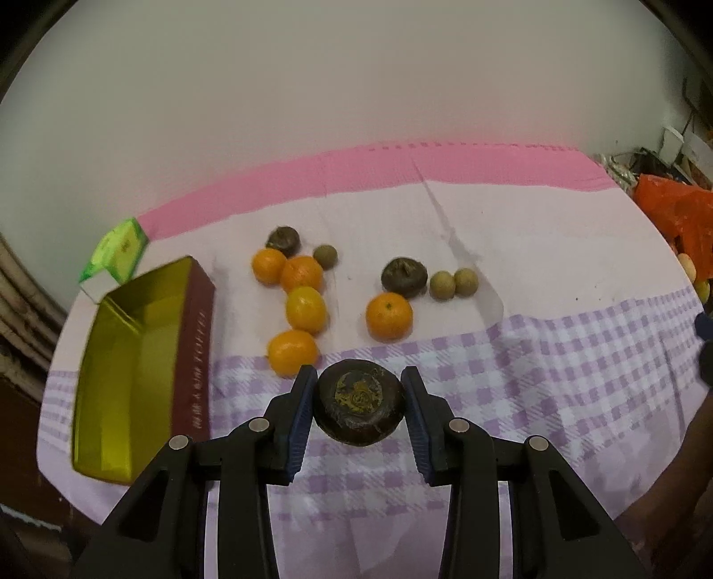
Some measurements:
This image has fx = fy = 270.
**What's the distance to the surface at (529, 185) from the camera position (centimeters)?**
about 34.7 centimeters

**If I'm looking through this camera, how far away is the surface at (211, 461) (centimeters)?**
about 6.2 centimeters

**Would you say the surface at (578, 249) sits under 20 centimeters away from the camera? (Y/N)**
N

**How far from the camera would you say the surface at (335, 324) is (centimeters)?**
about 23.8 centimeters

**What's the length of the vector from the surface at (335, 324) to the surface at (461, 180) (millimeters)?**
about 295 millimeters

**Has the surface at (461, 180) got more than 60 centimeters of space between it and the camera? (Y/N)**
N

